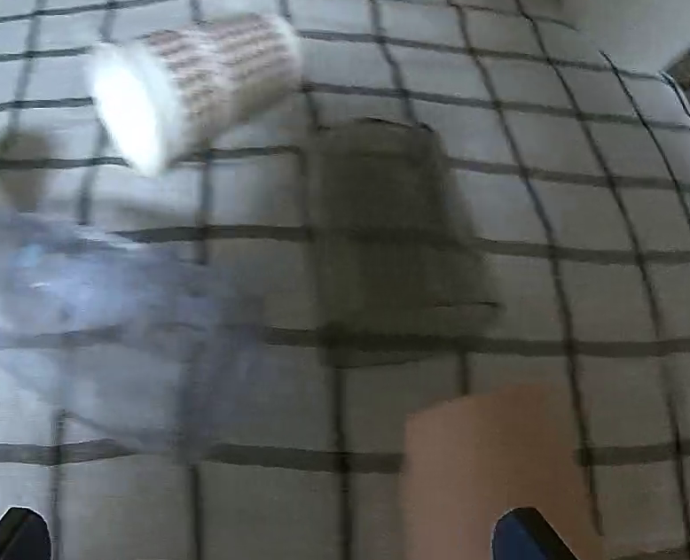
At what distance from the camera does the surface at (359, 211) appear?
10.3 inches
If you measured from the camera, would the surface at (512, 497) or the surface at (48, 129) be closer?
the surface at (512, 497)
Camera distance of the surface at (559, 312)?
10.0 inches
Estimate depth: the surface at (63, 182).
10.0 inches
Need depth of the surface at (406, 411) from the camera.
8.7 inches
In this picture, how far from the camera is the surface at (359, 240)?
10.0 inches
